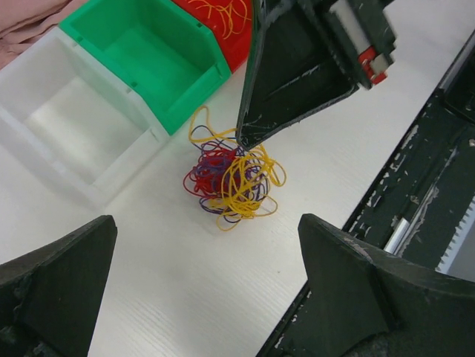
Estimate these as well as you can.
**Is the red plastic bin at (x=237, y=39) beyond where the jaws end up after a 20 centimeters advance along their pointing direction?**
Yes

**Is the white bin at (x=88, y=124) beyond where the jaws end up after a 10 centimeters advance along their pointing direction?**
Yes

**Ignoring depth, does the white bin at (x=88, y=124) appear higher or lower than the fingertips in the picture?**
Higher

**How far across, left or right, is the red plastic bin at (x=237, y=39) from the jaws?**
Right by 4 centimeters

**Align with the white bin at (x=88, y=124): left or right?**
Left

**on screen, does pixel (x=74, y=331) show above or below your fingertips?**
Below

